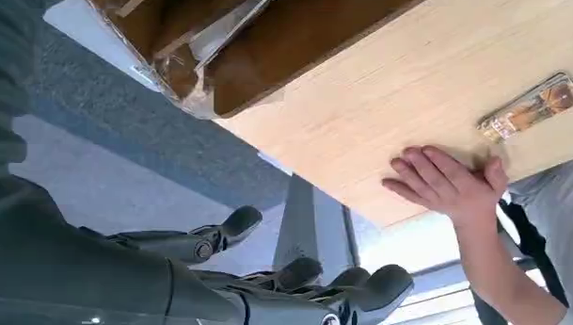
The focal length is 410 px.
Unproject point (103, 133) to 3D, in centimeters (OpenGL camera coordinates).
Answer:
(-67.1, 10.6, -152.2)

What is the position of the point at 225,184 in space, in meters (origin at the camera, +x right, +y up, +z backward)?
(-0.278, -0.100, -1.868)

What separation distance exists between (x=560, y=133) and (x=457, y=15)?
264 mm

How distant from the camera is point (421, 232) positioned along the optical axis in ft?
8.404

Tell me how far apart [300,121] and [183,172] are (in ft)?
4.680

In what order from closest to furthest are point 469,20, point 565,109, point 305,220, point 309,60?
point 309,60
point 469,20
point 565,109
point 305,220

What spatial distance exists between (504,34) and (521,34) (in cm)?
1.6

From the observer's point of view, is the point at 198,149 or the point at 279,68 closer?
the point at 279,68

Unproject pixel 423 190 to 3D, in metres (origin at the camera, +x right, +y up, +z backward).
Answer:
(0.176, -0.036, -0.514)

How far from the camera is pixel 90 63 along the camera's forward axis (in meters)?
1.261

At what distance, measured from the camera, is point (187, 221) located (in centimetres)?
213.0

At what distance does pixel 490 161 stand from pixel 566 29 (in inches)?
7.27

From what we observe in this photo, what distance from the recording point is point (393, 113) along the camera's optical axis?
16.61 inches

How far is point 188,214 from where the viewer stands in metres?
2.068

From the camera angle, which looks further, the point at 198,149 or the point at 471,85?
the point at 198,149

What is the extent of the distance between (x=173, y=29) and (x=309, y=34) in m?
0.061

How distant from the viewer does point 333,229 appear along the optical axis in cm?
146.9

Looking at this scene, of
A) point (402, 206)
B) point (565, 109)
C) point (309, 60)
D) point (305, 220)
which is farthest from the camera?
point (305, 220)

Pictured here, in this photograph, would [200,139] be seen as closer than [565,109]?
No

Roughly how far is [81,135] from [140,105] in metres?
0.290

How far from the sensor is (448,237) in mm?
2685

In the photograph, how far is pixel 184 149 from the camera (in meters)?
1.635

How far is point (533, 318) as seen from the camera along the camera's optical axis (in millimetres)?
678
